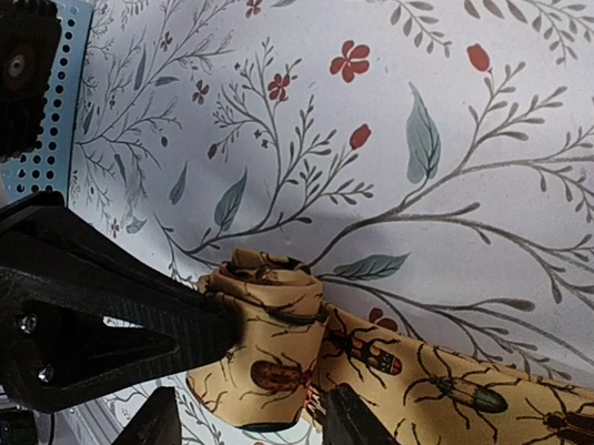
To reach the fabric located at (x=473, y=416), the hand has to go right.
